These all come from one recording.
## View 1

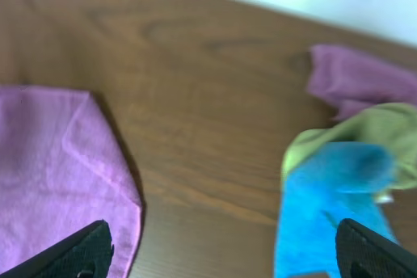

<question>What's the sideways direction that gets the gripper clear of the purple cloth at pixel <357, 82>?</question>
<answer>left</answer>
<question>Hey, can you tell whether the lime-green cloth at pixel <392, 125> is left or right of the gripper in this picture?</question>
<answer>right</answer>
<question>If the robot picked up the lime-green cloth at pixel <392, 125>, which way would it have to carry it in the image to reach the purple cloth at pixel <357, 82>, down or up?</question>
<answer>up</answer>
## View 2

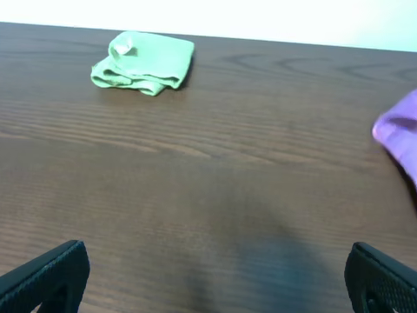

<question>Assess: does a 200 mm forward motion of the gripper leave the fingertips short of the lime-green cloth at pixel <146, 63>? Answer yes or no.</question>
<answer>yes</answer>
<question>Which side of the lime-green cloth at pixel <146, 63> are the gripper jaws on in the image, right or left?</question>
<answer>right</answer>
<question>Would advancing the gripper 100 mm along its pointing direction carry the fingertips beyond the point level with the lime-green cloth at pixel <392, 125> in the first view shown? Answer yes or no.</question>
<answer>no</answer>
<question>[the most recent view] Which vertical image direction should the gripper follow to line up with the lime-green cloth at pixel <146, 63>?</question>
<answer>up</answer>
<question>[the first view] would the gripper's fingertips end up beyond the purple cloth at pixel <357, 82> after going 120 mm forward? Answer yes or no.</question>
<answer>no</answer>
